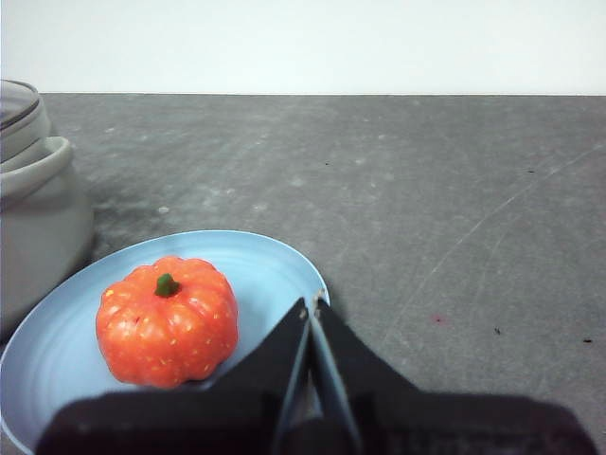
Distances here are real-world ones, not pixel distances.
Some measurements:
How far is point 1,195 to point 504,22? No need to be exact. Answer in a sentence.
The direct distance between point 1,195 and point 504,22 works out to 684 millimeters.
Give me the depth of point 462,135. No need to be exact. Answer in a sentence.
The estimated depth of point 462,135 from the camera is 562 millimeters.
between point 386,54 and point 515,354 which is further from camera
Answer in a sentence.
Of point 386,54 and point 515,354, the more distant from the viewpoint is point 386,54.
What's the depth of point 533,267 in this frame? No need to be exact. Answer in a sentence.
Point 533,267 has a depth from the camera of 329 millimeters.
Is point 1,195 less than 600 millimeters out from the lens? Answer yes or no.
yes
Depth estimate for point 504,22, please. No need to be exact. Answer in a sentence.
The range from the camera to point 504,22 is 648 millimeters.
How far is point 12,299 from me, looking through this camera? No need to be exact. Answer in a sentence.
In this image, the depth of point 12,299 is roughly 277 millimeters.
